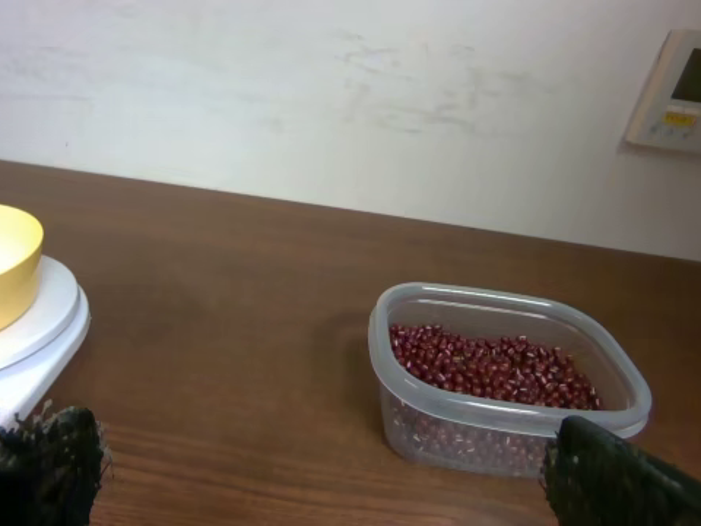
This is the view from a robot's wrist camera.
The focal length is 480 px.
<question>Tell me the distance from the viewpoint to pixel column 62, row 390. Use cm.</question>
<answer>29.8 cm.</answer>
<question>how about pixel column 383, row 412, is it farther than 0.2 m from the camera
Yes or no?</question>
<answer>Yes.</answer>
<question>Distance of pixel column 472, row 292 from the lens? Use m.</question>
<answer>0.341 m.</answer>
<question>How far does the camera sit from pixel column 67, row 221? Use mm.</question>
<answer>488 mm.</answer>
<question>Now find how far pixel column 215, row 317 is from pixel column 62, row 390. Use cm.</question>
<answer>12.4 cm.</answer>
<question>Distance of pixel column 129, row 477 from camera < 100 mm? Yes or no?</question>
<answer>No.</answer>
